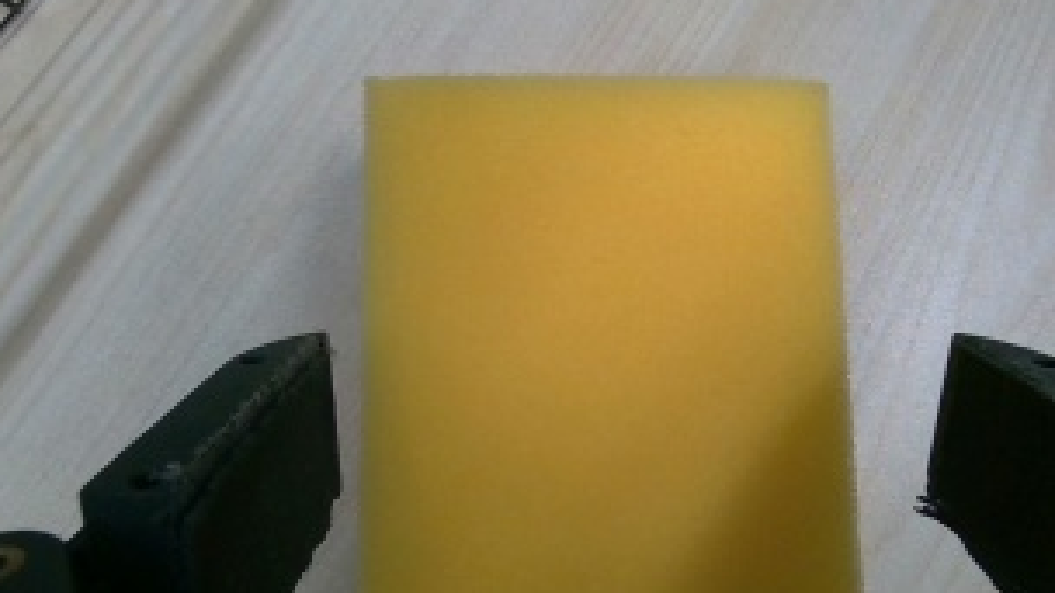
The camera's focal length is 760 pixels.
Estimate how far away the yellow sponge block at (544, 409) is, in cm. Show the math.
Actual size ≈ 6.5 cm
Endpoints: (366, 409), (845, 409)
Size in pixels = 845 - 366 = 479 px
Distance = focal length · actual size / size in pixels = 760 · 6.5 / 479 = 10.3 cm
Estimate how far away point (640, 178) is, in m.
0.106
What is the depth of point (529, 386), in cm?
10.1
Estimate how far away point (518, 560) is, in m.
0.097
